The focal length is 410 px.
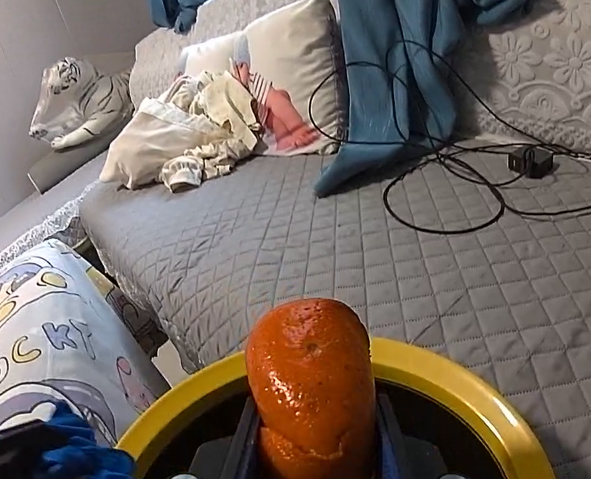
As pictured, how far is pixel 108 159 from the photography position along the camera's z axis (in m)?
1.11

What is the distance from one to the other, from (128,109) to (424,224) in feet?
6.75

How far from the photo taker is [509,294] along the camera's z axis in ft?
1.25

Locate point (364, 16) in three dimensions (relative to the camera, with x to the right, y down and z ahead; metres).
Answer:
(0.134, -0.470, 0.749)

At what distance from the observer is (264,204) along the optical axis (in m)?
0.73

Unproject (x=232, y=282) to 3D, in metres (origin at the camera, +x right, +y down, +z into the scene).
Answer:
(-0.085, 0.058, 0.547)

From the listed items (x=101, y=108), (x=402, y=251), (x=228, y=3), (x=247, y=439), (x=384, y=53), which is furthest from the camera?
(x=101, y=108)

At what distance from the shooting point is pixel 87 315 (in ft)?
1.72

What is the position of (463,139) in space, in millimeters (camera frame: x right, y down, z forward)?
(322, -206, 736)

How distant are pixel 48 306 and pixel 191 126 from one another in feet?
2.17

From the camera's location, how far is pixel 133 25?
2.18 meters

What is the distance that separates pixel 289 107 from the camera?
2.906 ft

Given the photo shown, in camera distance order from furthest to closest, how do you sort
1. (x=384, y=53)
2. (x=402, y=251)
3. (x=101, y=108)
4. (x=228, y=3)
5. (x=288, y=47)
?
(x=101, y=108)
(x=228, y=3)
(x=288, y=47)
(x=384, y=53)
(x=402, y=251)

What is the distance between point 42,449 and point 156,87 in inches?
79.00

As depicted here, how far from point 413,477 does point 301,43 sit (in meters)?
0.90

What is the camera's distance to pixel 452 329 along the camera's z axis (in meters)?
0.36

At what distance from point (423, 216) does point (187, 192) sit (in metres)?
0.57

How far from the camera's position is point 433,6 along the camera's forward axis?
0.63 meters

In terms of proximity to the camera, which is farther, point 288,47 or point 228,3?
point 228,3

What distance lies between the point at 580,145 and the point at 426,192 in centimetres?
30.6

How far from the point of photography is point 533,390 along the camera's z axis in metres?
0.28

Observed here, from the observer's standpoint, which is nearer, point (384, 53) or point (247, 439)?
point (247, 439)

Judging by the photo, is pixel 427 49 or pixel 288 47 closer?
pixel 427 49
